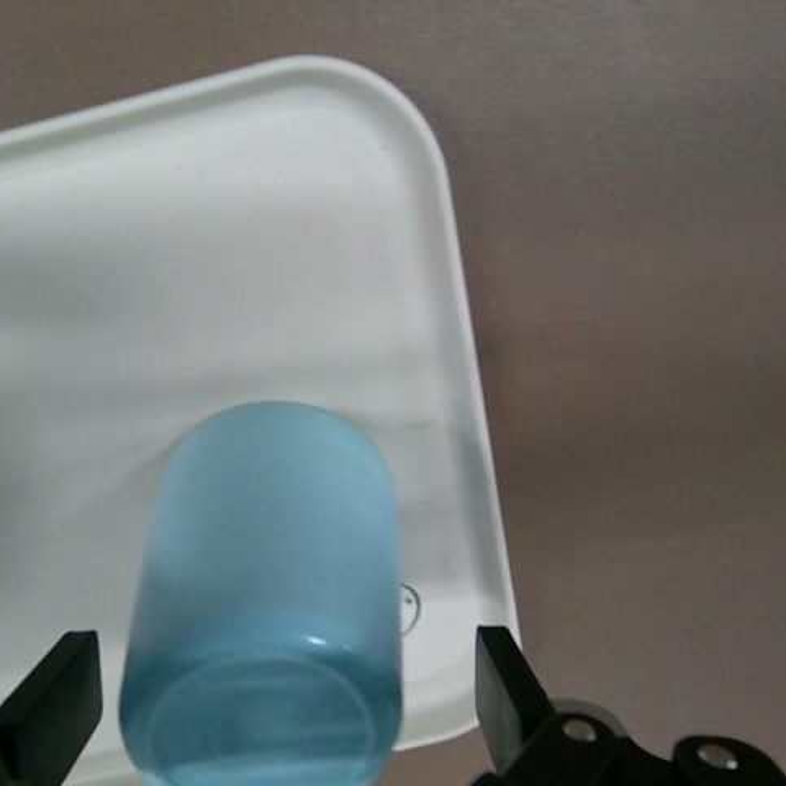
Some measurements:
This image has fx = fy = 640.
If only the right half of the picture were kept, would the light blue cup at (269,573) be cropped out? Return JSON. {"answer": "yes"}
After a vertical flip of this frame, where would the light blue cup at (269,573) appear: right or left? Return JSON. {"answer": "left"}
